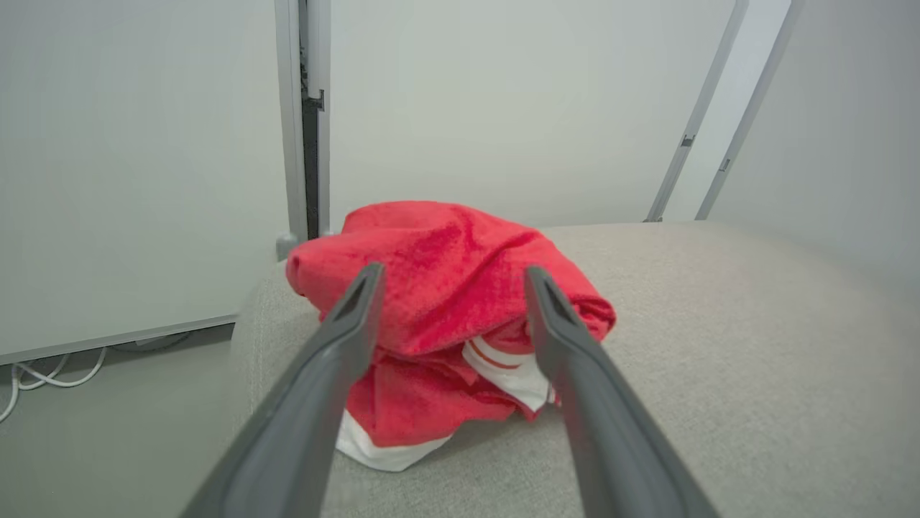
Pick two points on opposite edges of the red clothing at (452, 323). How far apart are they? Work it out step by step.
Physical span: about 14.2 cm
Edge pixels: (404, 201), (491, 419)
Apparent span = sqrt((491 - 404)^2 + (419 - 201)^2) = 235 px
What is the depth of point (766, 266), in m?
0.533
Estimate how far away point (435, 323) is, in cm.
17.3
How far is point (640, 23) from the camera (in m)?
0.827
